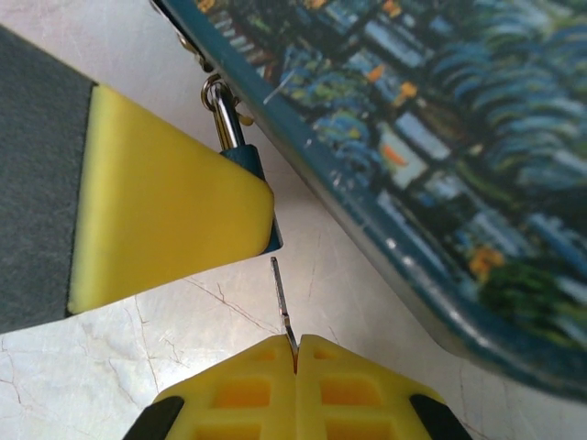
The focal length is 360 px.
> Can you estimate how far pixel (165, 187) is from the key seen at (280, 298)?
7.4 centimetres.
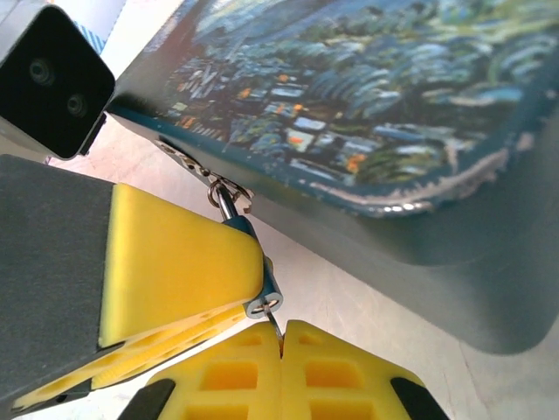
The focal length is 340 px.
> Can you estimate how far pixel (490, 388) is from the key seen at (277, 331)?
8.2 centimetres.
